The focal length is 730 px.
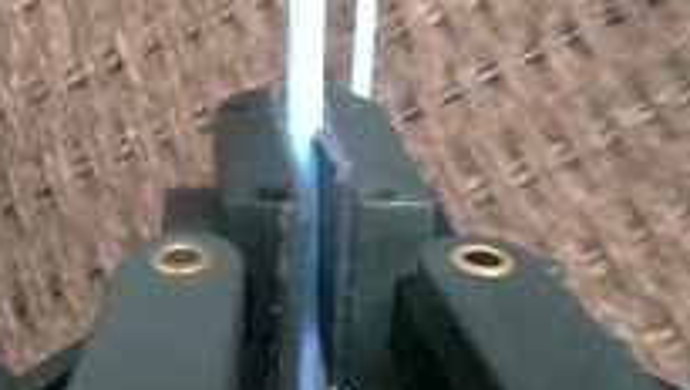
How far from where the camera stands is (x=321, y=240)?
3.91 inches

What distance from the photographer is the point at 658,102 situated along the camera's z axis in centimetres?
20.2

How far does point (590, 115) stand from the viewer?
0.653ft

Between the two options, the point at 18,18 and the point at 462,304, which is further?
the point at 18,18

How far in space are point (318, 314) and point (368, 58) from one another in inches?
4.39

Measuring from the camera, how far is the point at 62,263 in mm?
175

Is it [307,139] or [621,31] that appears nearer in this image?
[307,139]

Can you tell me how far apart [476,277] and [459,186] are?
0.372 ft

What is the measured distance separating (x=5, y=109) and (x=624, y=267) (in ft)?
0.532

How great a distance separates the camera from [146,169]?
0.183 m

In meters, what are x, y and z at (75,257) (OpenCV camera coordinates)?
(-0.067, 0.016, 0.175)

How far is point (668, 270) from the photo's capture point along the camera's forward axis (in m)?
0.190

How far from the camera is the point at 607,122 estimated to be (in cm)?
19.9

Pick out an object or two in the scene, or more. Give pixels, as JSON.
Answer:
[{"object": "blue wire", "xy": [304, 15]}]

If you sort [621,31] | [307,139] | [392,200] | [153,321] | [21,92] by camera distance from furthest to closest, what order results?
[621,31], [21,92], [307,139], [392,200], [153,321]

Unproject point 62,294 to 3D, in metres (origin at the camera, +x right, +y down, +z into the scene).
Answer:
(-0.070, 0.025, 0.173)

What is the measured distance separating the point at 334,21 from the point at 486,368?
0.482 feet

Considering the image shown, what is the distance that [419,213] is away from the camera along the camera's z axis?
0.088 metres
